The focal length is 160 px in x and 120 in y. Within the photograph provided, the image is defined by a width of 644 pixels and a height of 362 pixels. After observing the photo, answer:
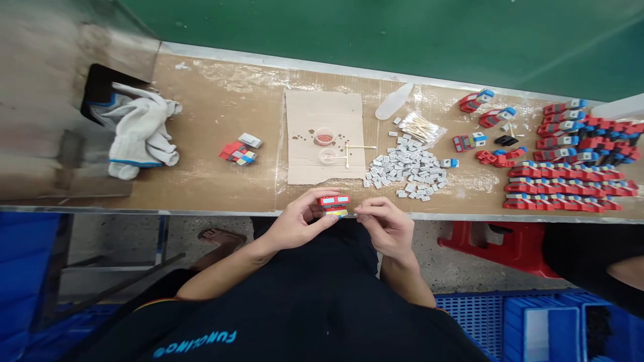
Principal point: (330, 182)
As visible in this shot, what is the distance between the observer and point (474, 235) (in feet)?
3.978

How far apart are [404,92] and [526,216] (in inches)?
19.52

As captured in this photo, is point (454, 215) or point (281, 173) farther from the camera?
point (454, 215)

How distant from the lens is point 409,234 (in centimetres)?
21.3

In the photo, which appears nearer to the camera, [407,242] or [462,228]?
[407,242]

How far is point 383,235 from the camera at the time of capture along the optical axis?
21.2cm

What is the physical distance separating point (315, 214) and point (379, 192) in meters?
0.150

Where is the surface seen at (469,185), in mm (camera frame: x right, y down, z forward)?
(320, 10, 363)

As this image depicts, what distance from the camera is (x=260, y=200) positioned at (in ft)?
1.006

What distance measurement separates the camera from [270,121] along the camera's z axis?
0.313m

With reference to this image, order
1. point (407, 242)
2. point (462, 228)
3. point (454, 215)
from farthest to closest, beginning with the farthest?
point (462, 228) > point (454, 215) > point (407, 242)

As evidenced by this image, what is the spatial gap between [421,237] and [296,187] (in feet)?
3.932

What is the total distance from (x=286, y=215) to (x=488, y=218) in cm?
46.8

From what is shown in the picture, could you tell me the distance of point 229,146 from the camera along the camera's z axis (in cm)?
27.1

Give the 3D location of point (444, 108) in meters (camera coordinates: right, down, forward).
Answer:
(0.259, -0.223, 0.360)

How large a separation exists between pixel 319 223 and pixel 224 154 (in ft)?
0.735

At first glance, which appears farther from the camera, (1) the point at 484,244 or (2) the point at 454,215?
(1) the point at 484,244

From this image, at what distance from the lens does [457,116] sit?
0.365 m

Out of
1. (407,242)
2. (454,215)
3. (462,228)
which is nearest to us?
(407,242)

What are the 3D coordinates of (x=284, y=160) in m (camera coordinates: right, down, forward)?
(-0.092, -0.056, 0.311)

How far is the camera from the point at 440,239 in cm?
113.2

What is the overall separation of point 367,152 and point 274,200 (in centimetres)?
23.0

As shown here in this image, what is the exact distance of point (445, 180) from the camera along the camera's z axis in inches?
13.77
